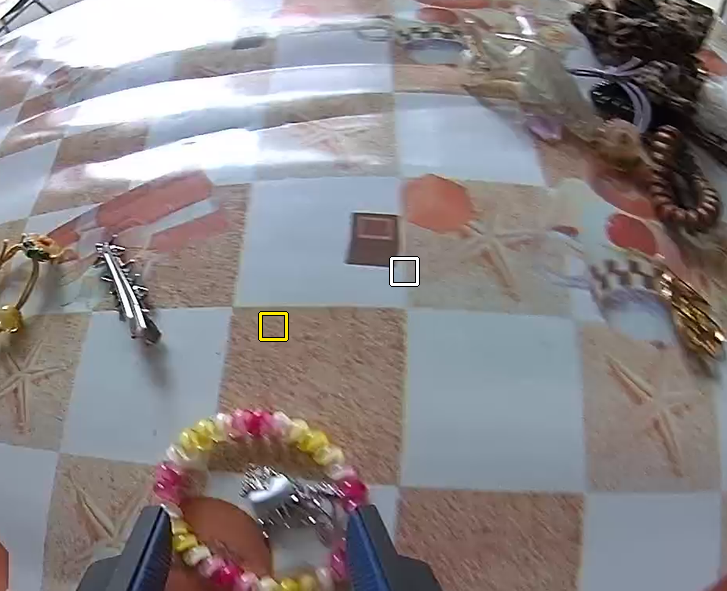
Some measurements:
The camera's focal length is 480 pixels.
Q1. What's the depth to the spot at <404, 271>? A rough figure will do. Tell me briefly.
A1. Estimated at 19 cm.

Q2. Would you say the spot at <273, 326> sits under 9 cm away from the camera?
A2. no

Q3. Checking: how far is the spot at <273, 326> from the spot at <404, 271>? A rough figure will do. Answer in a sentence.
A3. My estimate is 5 cm.

